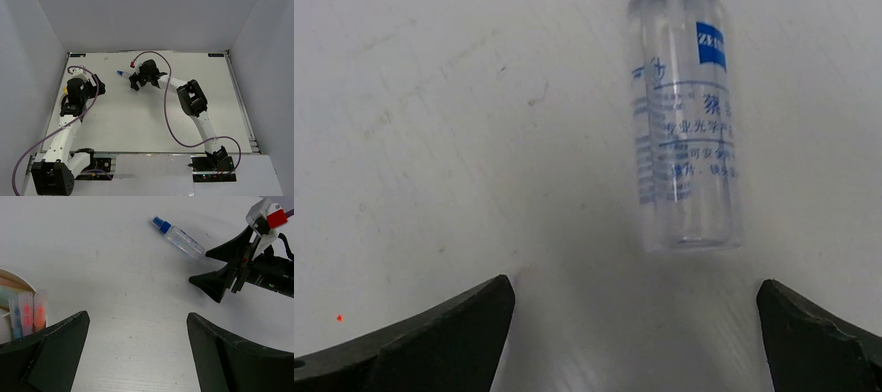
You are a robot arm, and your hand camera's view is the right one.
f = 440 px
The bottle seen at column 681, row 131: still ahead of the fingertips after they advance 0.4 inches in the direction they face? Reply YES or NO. YES
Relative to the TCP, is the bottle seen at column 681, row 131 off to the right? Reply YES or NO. YES
